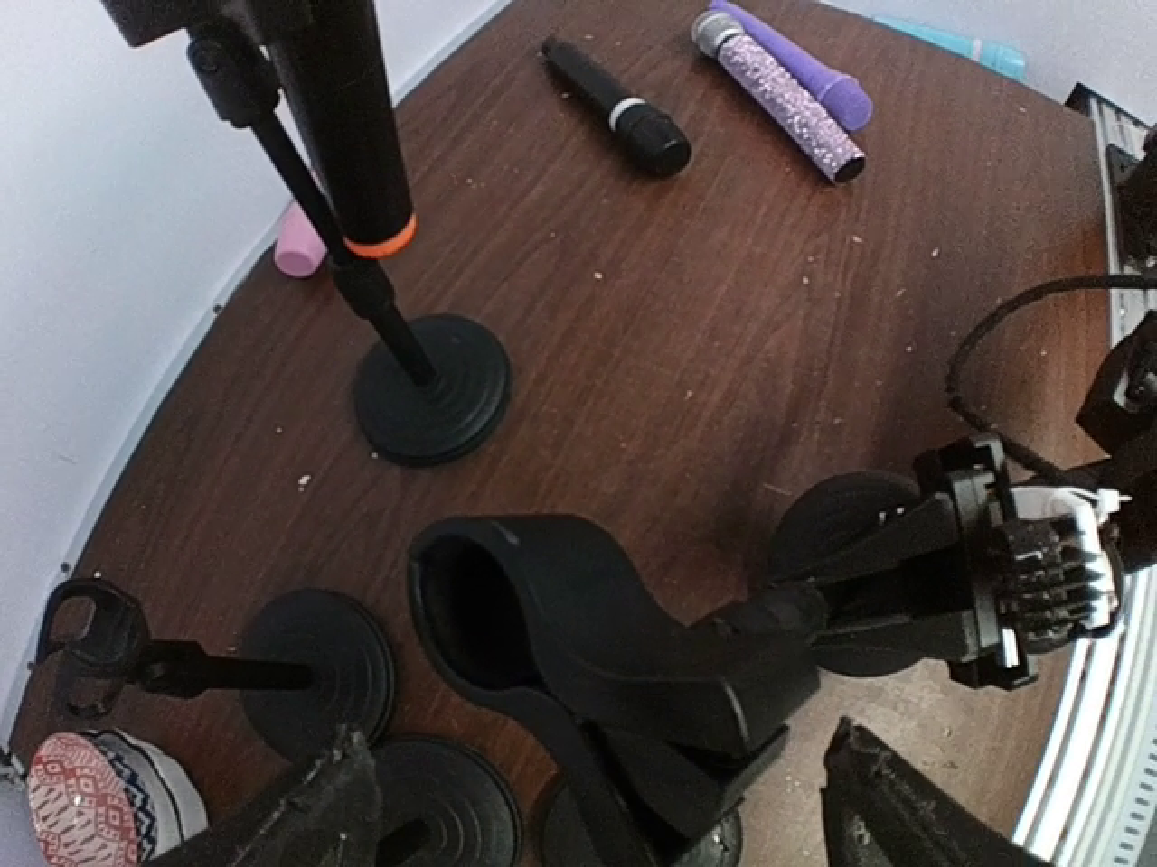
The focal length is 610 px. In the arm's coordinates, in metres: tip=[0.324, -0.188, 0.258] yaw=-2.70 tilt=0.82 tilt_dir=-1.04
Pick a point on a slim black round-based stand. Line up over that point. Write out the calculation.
Slim black round-based stand: at (564, 840)
Where the gripper would land: (611, 753)
Error right in the picture ~ -0.039 m
Error up in the picture ~ -0.072 m
Picture right, in the arm's axes = (cos(yaw), sin(yaw)) = (cos(-2.70), sin(-2.70)) = (-0.904, -0.427)
Picture up, in the arm's axes = (-sin(yaw), cos(yaw)) = (0.427, -0.904)
Move = error right * picture right + error up * picture up = -0.039 * (-0.904, -0.427) + (-0.072) * (0.427, -0.904) = (0.005, 0.082) m
Target = tip + move = (0.324, -0.188) + (0.005, 0.082) = (0.329, -0.106) m
Distance to move = sqrt(0.005**2 + 0.082**2) = 0.082 m
Already lined up (within 0.02 m)? 0.082 >= 0.02, so no
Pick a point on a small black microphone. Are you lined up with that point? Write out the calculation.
Small black microphone: at (657, 145)
Where the gripper would land: (611, 753)
Error right in the picture ~ 0.024 m
Error up in the picture ~ 0.392 m
Picture right, in the arm's axes = (cos(yaw), sin(yaw)) = (cos(-2.70), sin(-2.70)) = (-0.904, -0.427)
Picture up, in the arm's axes = (-sin(yaw), cos(yaw)) = (0.427, -0.904)
Move = error right * picture right + error up * picture up = 0.024 * (-0.904, -0.427) + 0.392 * (0.427, -0.904) = (0.146, -0.365) m
Target = tip + move = (0.324, -0.188) + (0.146, -0.365) = (0.470, -0.553) m
Distance to move = sqrt(0.146**2 + (-0.365)**2) = 0.393 m
Lined up (within 0.02 m)? 0.393 >= 0.02, so no
